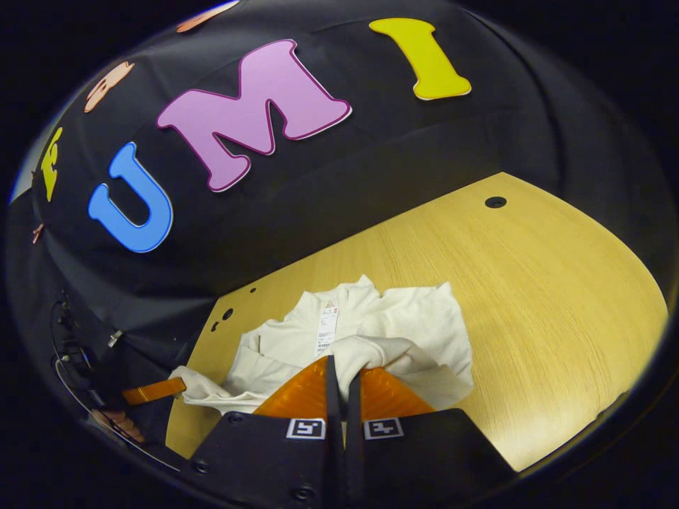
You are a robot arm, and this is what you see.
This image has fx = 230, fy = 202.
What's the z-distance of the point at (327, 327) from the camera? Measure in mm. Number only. 387
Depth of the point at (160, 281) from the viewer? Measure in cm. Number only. 59.7
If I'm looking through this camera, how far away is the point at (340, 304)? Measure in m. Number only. 0.417
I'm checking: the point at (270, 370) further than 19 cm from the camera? Yes
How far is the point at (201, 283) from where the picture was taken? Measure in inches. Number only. 25.6
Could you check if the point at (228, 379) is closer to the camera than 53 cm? Yes
